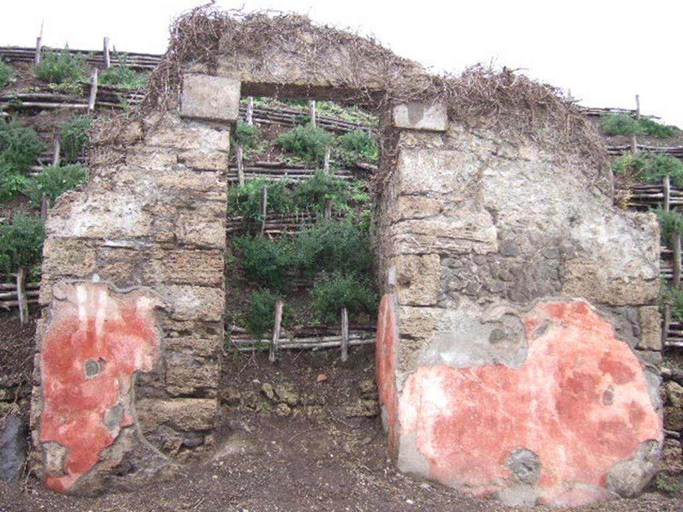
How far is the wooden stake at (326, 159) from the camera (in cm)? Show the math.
Edges: (327, 146), (326, 172)
Physical span ≈ 34.8 cm
Span in pixels = sqrt((327 - 326)^2 + (172 - 146)^2) = 26 px
Focal length ≈ 610 px
Depth = focal length * physical span / span in pixels = 610 * 34.8 / 26 = 816.5 cm
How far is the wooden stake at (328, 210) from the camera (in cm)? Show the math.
Edges: (328, 199), (327, 220)
Physical span ≈ 24.6 cm
Span in pixels = sqrt((328 - 327)^2 + (220 - 199)^2) = 21 px
Depth = focal length * physical span / span in pixels = 610 * 24.6 / 21 = 714.6 cm
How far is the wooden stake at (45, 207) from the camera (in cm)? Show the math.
Edges: (46, 195), (43, 220)
Physical span ≈ 28.3 cm
Span in pixels = sqrt((46 - 43)^2 + (220 - 195)^2) = 25 px
Depth = focal length * physical span / span in pixels = 610 * 28.3 / 25 = 690.5 cm
